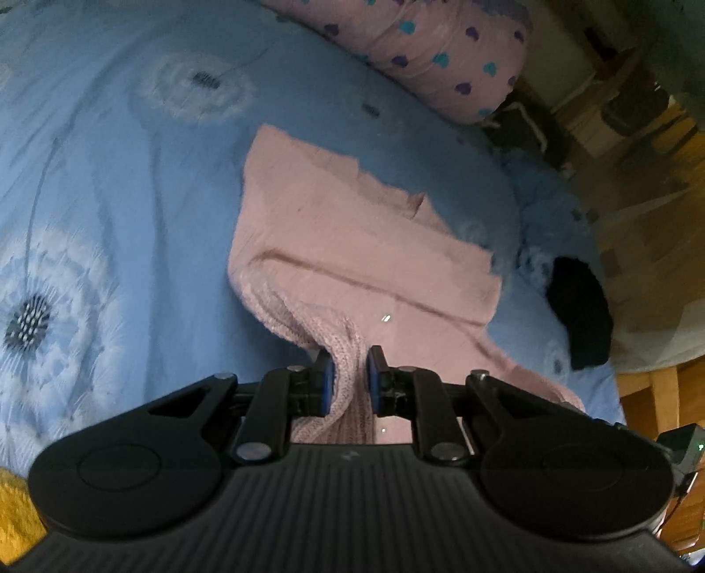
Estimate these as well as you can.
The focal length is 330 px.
Could you check which is nearer to the camera, pixel x=87, y=285 or pixel x=631, y=261? pixel x=87, y=285
How far off is pixel x=228, y=351 from whoever took this picture? (Unit: m) 0.265
Along the viewing direction, how far away is pixel x=437, y=201? (Unit: m) 0.608
camera to pixel x=613, y=210 distance pls
(Unit: m) 0.865
Estimate the distance between the camera and pixel x=378, y=94. (Unit: m) 0.705
Give the depth of pixel x=436, y=340 relative to the camera. (Unit: m) 0.422
Quick check: how far is pixel x=378, y=94 from pixel x=228, y=351? (Unit: m) 0.686
